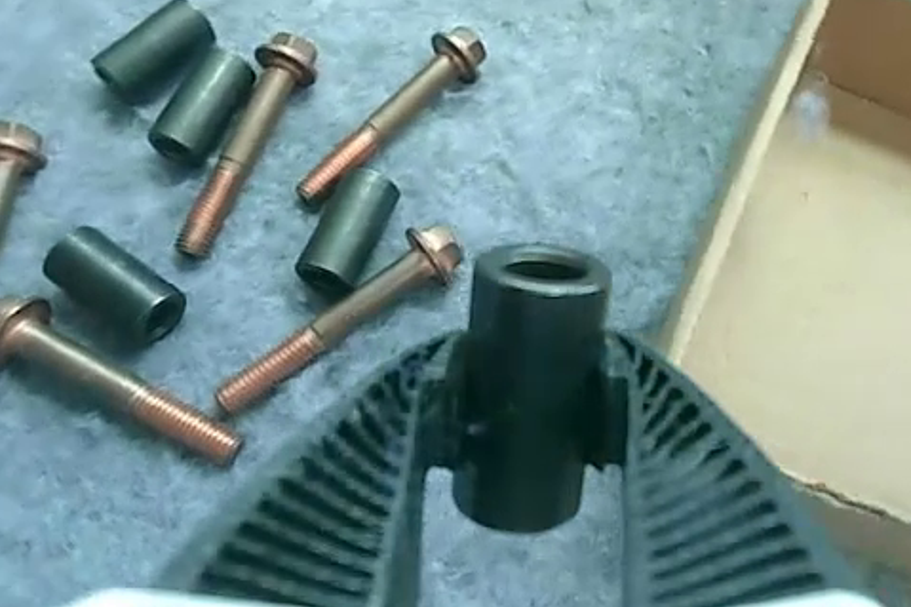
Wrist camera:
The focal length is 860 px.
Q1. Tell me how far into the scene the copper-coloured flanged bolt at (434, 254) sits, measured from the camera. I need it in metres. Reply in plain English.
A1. The depth of the copper-coloured flanged bolt at (434, 254) is 0.242 m.

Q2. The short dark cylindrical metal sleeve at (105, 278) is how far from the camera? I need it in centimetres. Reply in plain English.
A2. In this image, the depth of the short dark cylindrical metal sleeve at (105, 278) is roughly 22.7 cm.

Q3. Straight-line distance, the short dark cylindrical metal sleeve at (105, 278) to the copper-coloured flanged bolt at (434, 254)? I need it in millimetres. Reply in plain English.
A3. The vector from the short dark cylindrical metal sleeve at (105, 278) to the copper-coloured flanged bolt at (434, 254) has a length of 86 mm.

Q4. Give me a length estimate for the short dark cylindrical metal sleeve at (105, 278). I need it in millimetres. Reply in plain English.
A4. The longest side of the short dark cylindrical metal sleeve at (105, 278) is approximately 36 mm.

